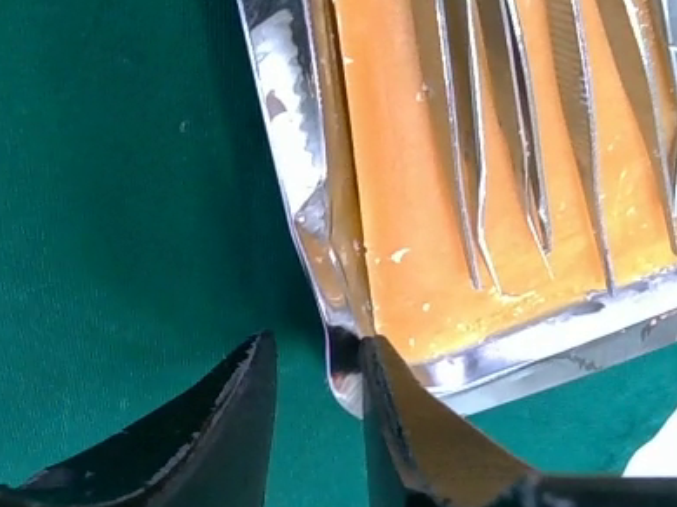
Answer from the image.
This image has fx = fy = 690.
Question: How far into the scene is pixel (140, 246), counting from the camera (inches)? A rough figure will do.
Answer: 5 inches

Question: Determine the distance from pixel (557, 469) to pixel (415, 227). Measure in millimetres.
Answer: 120 millimetres

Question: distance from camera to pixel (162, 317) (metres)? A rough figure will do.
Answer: 0.14 metres

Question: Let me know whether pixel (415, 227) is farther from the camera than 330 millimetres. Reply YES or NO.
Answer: NO

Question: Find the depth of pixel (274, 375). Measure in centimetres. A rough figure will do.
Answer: 15 centimetres

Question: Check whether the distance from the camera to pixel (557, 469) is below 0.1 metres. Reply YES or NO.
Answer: NO

